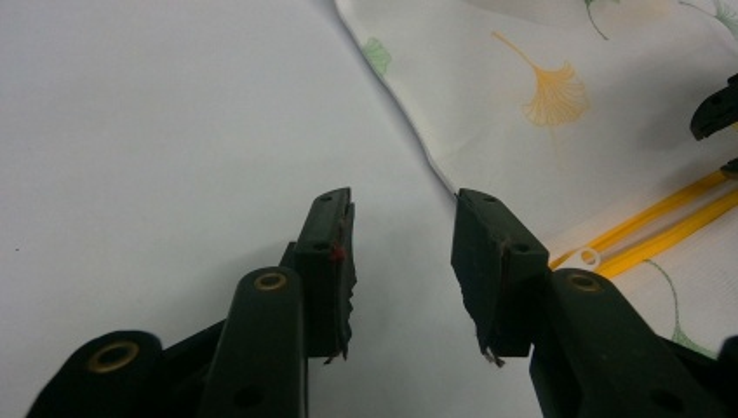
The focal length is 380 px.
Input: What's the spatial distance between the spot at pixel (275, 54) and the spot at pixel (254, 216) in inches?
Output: 3.6 inches
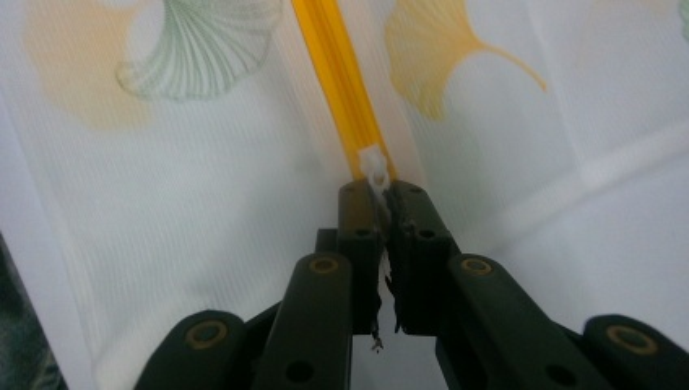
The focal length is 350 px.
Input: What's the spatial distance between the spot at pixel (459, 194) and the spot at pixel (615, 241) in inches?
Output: 2.8 inches
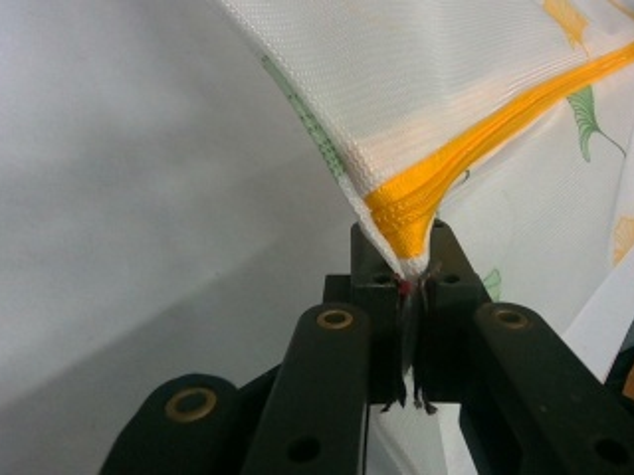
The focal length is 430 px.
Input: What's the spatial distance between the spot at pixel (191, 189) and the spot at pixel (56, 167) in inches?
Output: 1.3 inches
